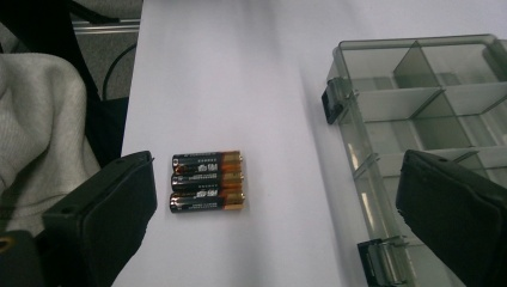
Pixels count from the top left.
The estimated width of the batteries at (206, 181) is forty-nine millimetres.
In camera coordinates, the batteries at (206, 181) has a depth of one hundred seventy-nine millimetres.
